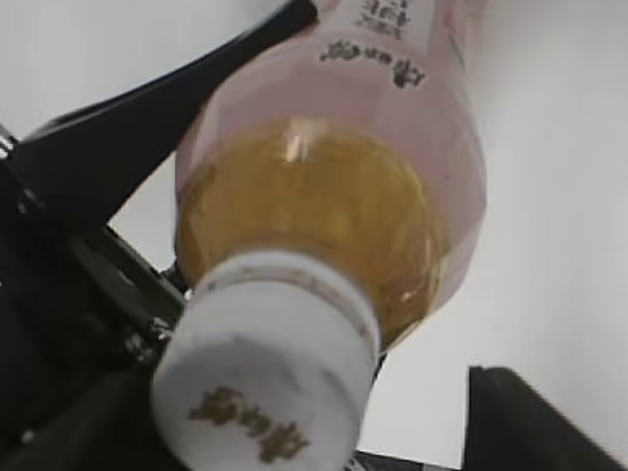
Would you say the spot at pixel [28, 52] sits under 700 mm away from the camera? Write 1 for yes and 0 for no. 1
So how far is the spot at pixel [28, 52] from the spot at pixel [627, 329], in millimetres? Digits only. 293
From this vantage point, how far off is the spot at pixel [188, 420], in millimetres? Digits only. 101
